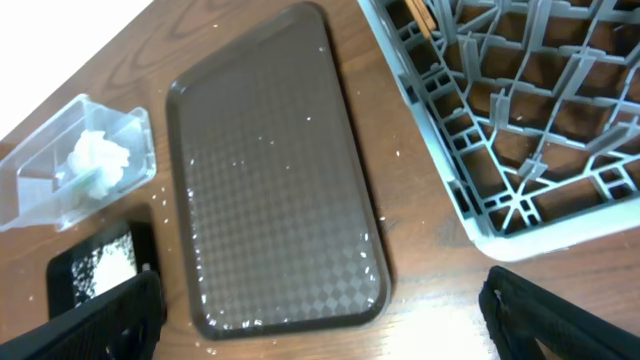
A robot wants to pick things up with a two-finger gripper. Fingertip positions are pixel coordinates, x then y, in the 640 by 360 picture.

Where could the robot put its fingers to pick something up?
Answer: [[124, 217], [128, 239]]

